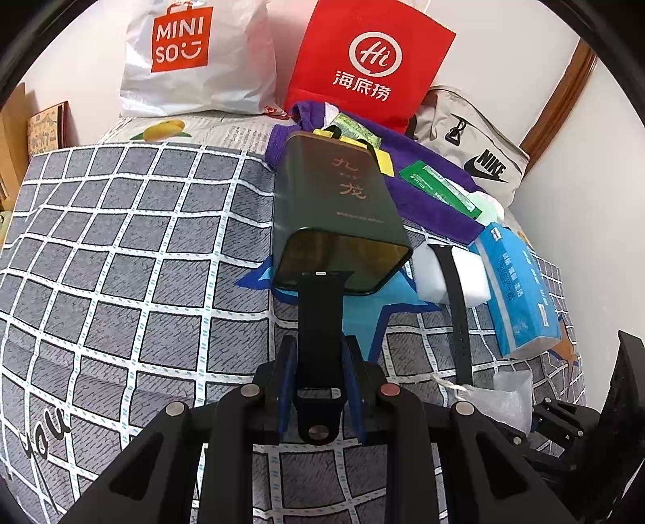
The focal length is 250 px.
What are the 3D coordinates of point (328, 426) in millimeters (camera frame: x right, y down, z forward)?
(5, 74, 109)

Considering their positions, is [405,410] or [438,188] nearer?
[405,410]

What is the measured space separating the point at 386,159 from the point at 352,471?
316mm

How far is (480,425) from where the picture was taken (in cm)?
5.4

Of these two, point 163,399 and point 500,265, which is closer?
point 163,399

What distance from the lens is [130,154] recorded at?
0.168 meters

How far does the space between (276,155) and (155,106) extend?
250mm

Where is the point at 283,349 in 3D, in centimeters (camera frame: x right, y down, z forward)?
(-1.5, 3.1, 10.5)

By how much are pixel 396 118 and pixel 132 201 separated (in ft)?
1.380

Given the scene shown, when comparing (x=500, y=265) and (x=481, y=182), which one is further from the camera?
(x=481, y=182)

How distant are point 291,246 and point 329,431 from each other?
3.95 inches

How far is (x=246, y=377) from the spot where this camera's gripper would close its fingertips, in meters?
0.044

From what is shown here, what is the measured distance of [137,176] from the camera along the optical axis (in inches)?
6.60

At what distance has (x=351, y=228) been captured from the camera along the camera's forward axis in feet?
0.431

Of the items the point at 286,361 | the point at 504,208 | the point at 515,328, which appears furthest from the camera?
the point at 504,208

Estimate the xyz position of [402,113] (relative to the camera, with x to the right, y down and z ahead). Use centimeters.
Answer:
(14.8, -29.5, 34.7)

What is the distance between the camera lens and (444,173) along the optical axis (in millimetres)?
390

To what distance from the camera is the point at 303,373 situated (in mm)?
113

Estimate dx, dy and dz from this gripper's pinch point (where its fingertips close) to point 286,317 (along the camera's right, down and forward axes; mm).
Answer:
(-20, -11, 27)

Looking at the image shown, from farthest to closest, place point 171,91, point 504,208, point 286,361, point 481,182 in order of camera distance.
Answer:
point 504,208 > point 481,182 > point 171,91 > point 286,361

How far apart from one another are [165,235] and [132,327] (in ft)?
0.241

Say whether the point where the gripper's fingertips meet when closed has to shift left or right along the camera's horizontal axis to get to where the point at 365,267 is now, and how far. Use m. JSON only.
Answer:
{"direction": "right", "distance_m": 0.030}

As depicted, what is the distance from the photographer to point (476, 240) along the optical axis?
0.891 ft

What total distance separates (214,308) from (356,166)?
0.142 m

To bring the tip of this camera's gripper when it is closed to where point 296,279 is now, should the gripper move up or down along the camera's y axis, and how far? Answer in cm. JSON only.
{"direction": "up", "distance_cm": 3.5}

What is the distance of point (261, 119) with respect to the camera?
30.8 cm

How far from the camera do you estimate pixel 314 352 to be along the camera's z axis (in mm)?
114
